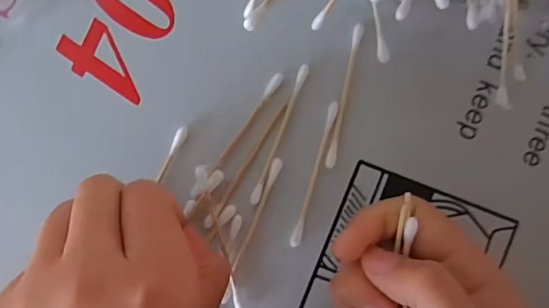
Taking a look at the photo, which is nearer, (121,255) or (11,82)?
(121,255)

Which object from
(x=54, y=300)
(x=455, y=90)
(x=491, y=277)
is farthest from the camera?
(x=455, y=90)

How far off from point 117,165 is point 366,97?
125 mm

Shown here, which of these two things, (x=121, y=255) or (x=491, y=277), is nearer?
(x=121, y=255)

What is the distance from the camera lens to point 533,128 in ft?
0.826

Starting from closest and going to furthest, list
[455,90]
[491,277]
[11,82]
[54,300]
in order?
[54,300], [491,277], [11,82], [455,90]

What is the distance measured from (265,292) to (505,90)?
0.513 feet

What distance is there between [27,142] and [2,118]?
0.052 feet

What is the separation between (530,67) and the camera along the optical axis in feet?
0.825

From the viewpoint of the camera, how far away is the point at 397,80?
25.0 cm

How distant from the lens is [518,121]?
0.820ft

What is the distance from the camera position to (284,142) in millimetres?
235

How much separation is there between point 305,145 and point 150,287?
0.357 ft

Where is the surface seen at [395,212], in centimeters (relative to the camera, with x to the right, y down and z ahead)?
(4.9, 2.4, 19.8)

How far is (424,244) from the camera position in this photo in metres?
0.196

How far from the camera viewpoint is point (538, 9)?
0.816 feet

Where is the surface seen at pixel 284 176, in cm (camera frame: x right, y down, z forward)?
(0.5, 1.1, 23.4)

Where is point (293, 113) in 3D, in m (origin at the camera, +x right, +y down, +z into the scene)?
(0.009, -0.020, 0.236)

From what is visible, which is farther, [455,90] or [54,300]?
[455,90]

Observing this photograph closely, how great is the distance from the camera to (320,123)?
236mm

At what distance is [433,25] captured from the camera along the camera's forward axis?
0.249 m

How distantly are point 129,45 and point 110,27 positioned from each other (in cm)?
1.2

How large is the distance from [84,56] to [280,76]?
9.3cm
